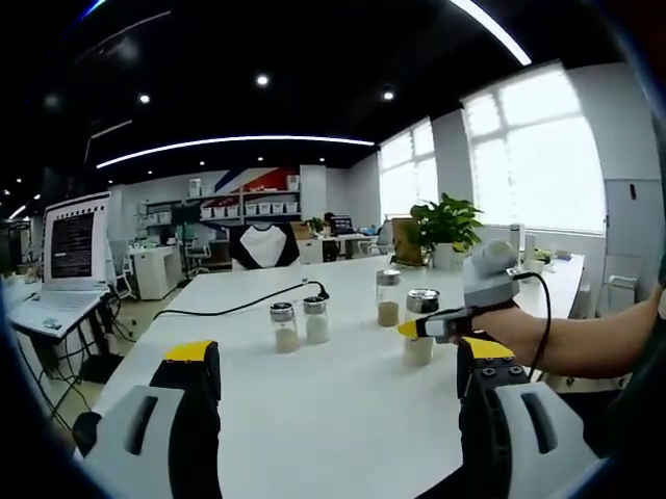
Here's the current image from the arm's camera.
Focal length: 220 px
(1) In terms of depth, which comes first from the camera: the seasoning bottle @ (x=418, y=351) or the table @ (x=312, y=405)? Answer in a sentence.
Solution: In this photo, of the seasoning bottle @ (x=418, y=351) and the table @ (x=312, y=405), the one closer to the camera is the table.
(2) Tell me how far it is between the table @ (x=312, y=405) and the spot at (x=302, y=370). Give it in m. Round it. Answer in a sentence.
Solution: The vector from the table @ (x=312, y=405) to the spot at (x=302, y=370) has a length of 0.09 m.
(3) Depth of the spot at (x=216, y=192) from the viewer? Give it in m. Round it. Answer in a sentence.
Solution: The distance from the camera to the spot at (x=216, y=192) is 4.76 m.
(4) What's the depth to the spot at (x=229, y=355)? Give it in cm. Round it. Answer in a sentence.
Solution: From the lens, the spot at (x=229, y=355) is about 34 cm away.
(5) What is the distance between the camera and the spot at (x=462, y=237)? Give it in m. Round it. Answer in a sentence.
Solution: From the viewpoint of this photo, the spot at (x=462, y=237) is 0.94 m away.
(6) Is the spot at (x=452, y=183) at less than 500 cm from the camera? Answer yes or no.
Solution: yes
